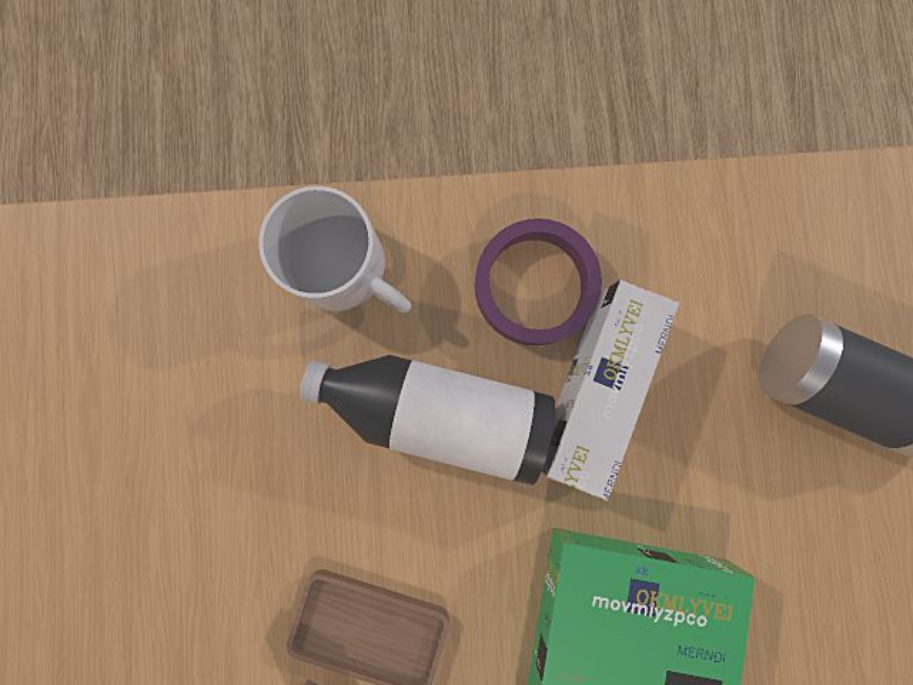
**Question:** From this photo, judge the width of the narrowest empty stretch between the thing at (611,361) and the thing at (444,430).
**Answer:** 0.005 meters.

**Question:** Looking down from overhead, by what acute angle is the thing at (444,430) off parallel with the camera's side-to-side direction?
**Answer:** 14 deg.

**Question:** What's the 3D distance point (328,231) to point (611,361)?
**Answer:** 0.243 meters.

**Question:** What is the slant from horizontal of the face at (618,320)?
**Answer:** 0 deg.

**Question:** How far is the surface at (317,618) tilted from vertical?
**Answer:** 90 deg.

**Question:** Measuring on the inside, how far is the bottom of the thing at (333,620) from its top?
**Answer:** 0.008 meters.

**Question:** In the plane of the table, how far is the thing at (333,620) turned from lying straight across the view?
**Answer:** 17 deg.

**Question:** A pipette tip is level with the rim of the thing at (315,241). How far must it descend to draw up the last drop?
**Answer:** 0.064 meters.

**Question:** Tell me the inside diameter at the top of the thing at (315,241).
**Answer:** 0.073 meters.

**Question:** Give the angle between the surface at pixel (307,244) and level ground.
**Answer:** 0 deg.

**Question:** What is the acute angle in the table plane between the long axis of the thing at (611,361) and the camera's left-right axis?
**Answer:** 69 deg.

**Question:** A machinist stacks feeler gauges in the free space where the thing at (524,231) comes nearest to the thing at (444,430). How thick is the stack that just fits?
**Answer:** 0.036 meters.

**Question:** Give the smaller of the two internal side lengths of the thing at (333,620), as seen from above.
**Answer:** 0.056 meters.

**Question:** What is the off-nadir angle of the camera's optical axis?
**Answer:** 5 deg.

